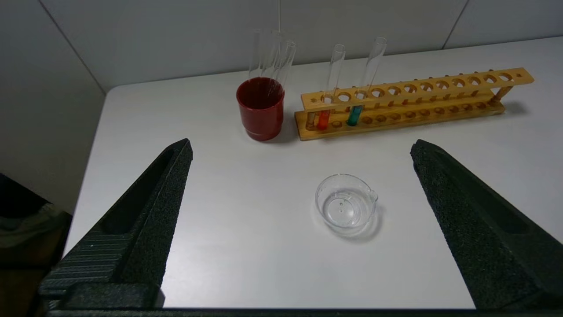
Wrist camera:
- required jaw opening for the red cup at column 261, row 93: 7 cm
